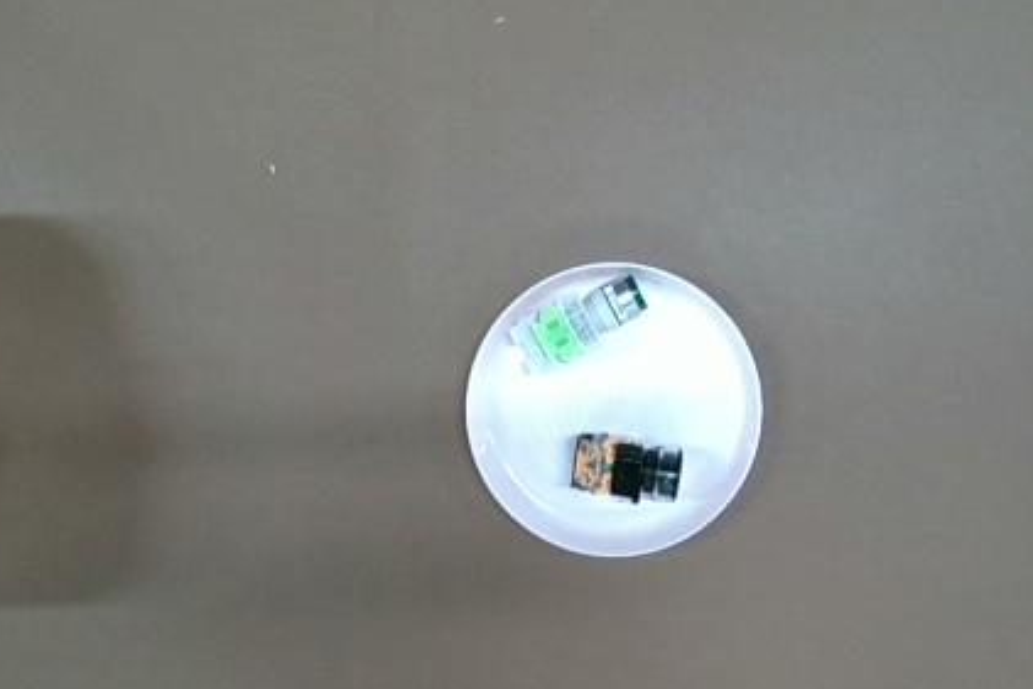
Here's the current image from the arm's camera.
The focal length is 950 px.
Q: If only the right half of the picture were kept, would the part of the pink plate at column 705, row 393 be cropped out?
A: no
Q: To drag the pink plate at column 705, row 393 away from the centre of the photo, which way should it be pulled, right or left?
A: right
